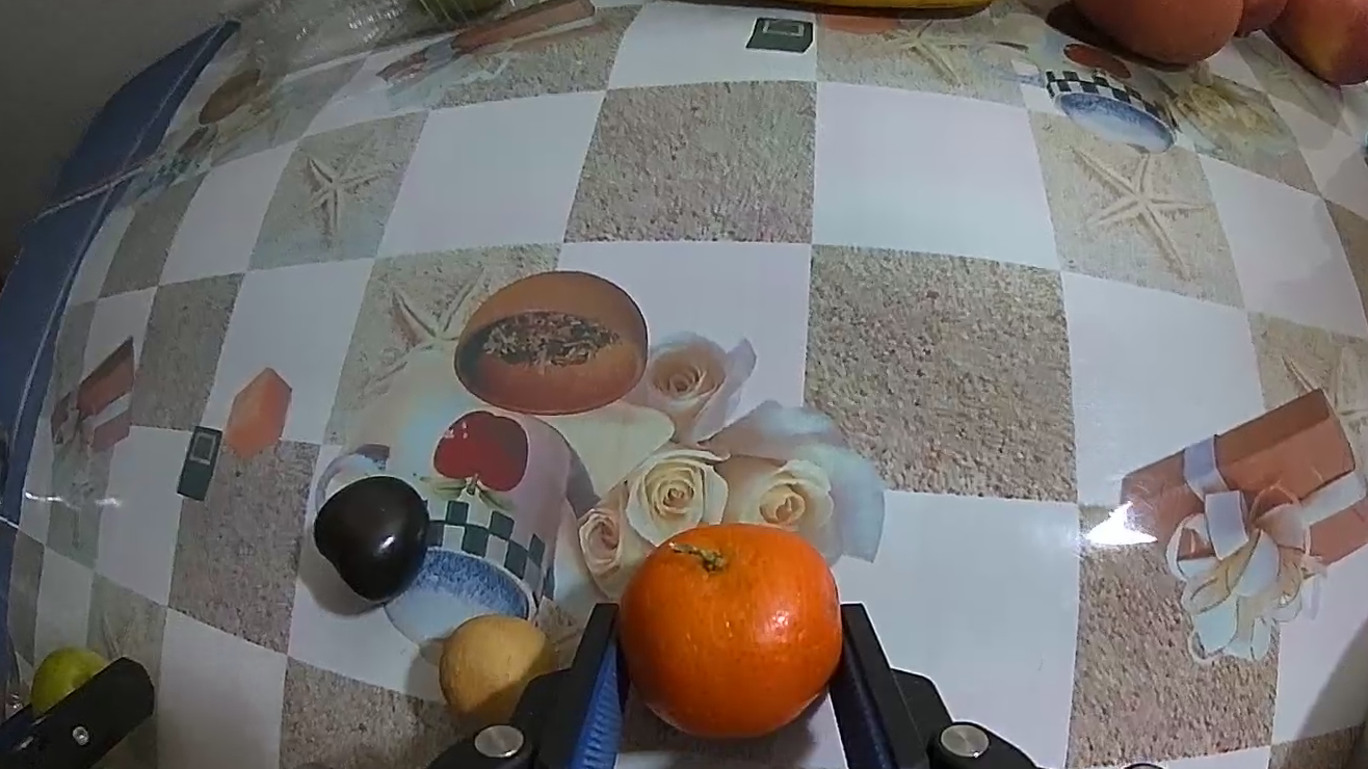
Q1. Is pulling the orange fruit at <728, 624> to the left in the photo a way to move it away from the small tan fruit at <492, 656>?
A) yes
B) no
A1. B

Q2. Suppose the small tan fruit at <492, 656> and the orange fruit at <728, 624> switched positions. On which side of the small tan fruit at <492, 656> would the orange fruit at <728, 624> then be, right or left?
A) right
B) left
A2. B

